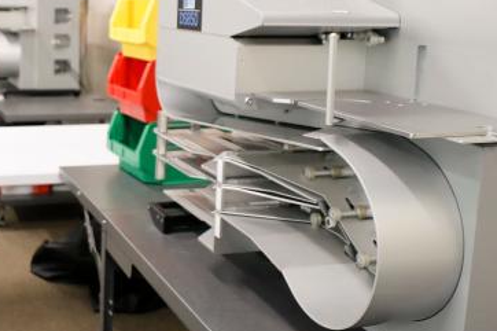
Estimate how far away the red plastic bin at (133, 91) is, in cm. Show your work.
Endpoints: (134, 57), (134, 119)
Actual size ≈ 20.9 cm
Apparent size = 119 - 57 = 62 px
Focal length ≈ 730 px
Depth = focal length × actual size / apparent size = 730 × 20.9 / 62 = 246.1 cm
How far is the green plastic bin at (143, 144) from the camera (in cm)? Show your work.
Endpoints: (117, 110), (183, 186)
Actual size ≈ 32.6 cm
Apparent size = √((183 - 117)² + (186 - 110)²) = 101 px
Depth = focal length × actual size / apparent size = 730 × 32.6 / 101 = 235.6 cm
